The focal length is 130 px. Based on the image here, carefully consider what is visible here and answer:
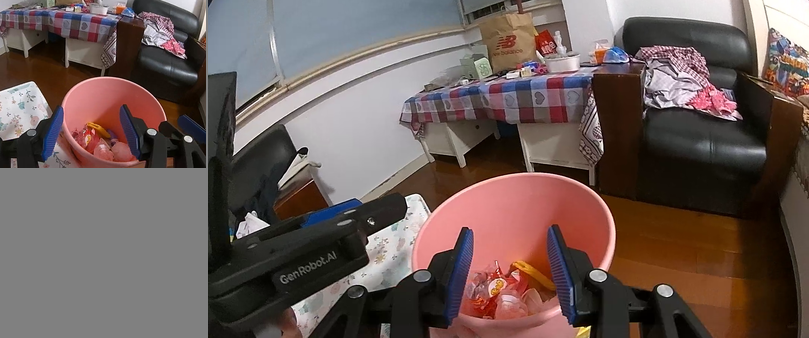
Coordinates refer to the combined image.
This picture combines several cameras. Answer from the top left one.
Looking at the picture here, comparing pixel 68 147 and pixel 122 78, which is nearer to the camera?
pixel 68 147

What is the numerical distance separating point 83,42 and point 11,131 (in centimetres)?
92.2

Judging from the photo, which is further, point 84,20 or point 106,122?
point 84,20

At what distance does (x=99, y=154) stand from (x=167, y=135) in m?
0.206

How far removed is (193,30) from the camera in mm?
1062

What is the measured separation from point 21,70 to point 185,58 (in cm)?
153.1

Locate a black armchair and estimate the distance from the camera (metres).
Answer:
(166, 58), 0.894 metres

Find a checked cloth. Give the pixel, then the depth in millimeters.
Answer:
[60,21], 880 millimeters

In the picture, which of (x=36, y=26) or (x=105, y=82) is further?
(x=36, y=26)

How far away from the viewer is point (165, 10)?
1056 mm

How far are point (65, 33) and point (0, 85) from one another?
0.742 meters

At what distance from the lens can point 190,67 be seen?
877mm

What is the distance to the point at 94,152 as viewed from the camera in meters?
0.289

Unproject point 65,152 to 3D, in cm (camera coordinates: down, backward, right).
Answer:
(12.3, -20.0, -6.4)

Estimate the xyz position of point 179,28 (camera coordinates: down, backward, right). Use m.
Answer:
(-0.555, -1.095, 0.821)

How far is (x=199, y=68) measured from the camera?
31.67 inches

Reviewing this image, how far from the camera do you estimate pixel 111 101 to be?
0.371 m

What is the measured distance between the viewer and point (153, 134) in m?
0.077

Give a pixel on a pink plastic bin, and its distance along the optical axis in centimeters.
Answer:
(114, 92), 35.3 centimeters

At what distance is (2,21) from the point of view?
0.963 metres
